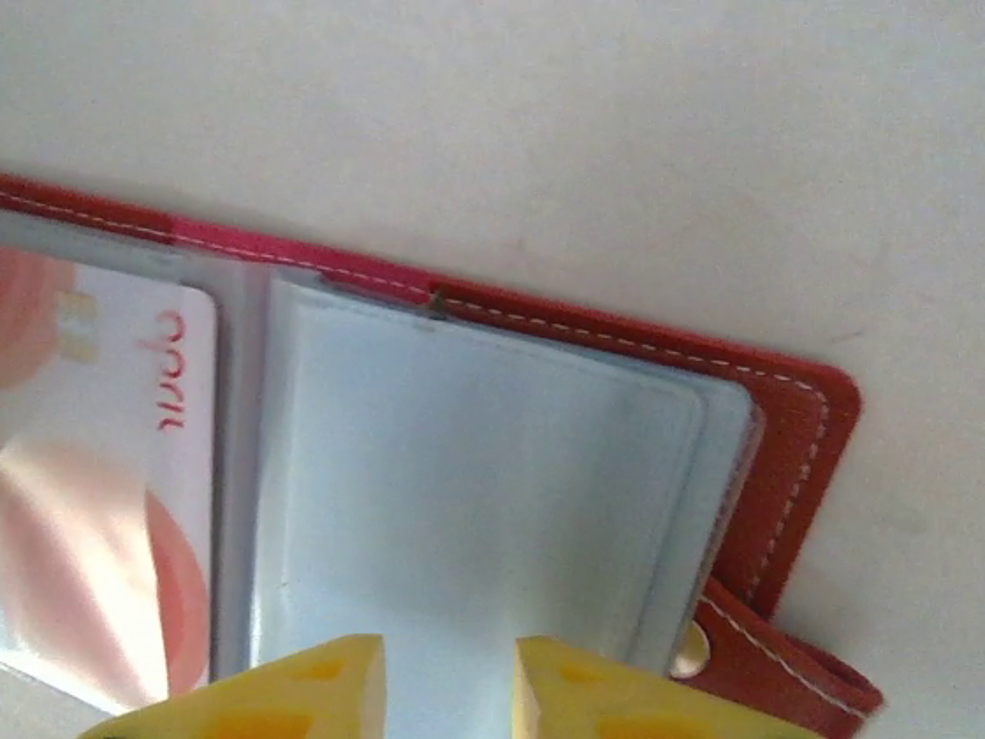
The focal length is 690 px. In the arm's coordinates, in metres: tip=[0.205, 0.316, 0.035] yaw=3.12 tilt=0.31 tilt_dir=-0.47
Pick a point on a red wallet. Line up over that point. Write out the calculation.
Red wallet: pixel (766, 669)
Going straight down, the gripper lands at: (475, 609)
Gap right in the picture ≈ 0.043 m
Gap up in the picture ≈ -0.004 m
Picture right, in the arm's axes = (cos(yaw), sin(yaw)) = (cos(3.12), sin(3.12)) = (-1.000, 0.022)
Picture up, in the arm's axes = (-sin(yaw), cos(yaw)) = (-0.022, -1.000)
Move = gap right · picture right + gap up · picture up = 0.043 · (-1.000, 0.022) + (-0.004) · (-0.022, -1.000) = (-0.043, 0.005) m
New position = tip + move = (0.205, 0.316) + (-0.043, 0.005) = (0.162, 0.321) m
Length of the move = √((-0.043)² + 0.005²) = 0.043 m
Already lined up (within 0.02 m)? 0.043 ≥ 0.02, so no
